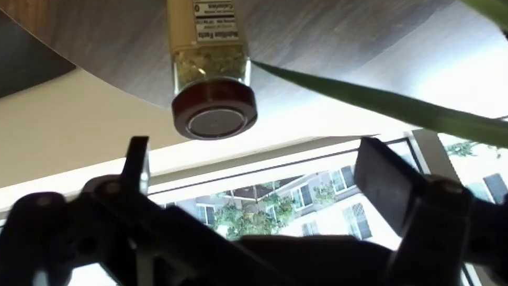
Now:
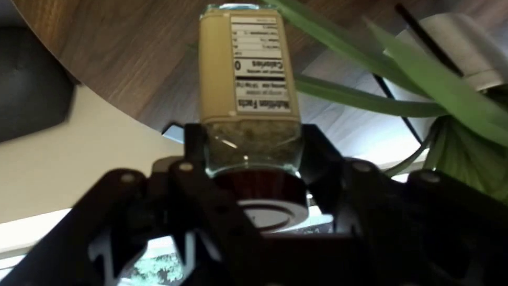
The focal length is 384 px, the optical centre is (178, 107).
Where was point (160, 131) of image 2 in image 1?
hidden
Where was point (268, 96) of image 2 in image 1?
moved
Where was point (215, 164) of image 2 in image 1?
moved
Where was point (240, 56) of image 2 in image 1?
moved
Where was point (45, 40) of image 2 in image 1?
[29, 26]
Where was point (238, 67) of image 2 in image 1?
moved
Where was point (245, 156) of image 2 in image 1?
moved
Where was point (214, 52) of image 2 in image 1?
moved
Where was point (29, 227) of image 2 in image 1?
[53, 184]
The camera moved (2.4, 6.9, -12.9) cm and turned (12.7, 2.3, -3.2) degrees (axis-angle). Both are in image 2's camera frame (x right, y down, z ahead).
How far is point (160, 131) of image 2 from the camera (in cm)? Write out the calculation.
In image 1: hidden, so can't triangulate
Depth by eye ≈ 52.3 cm
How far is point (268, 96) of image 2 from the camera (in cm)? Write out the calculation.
In image 1: it moved, so can't triangulate
Depth by eye ≈ 16.1 cm
